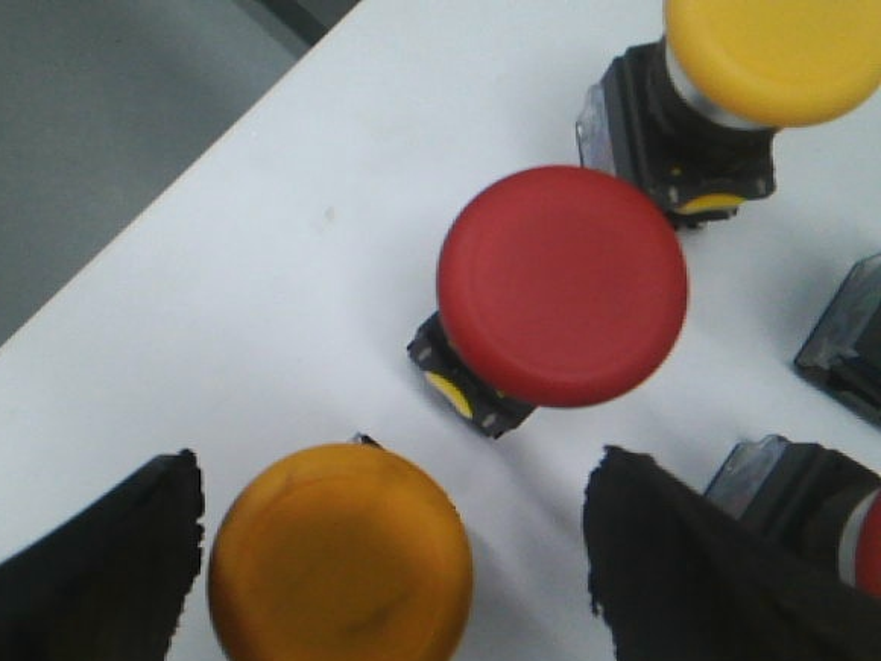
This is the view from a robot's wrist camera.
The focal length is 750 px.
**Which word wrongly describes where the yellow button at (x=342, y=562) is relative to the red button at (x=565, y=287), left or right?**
right

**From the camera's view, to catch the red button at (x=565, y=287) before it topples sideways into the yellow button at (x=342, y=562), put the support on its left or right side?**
left

